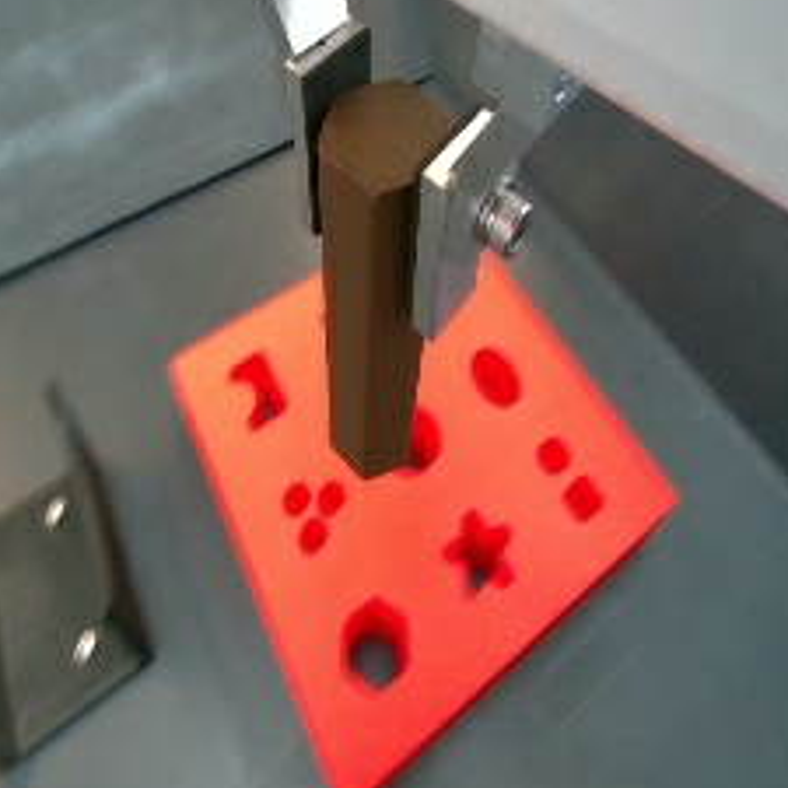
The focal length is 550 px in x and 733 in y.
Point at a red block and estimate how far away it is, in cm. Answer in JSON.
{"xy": [520, 488], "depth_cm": 32.3}
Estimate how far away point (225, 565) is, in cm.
35.1
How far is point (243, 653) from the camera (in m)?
0.327
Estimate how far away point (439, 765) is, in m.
0.300
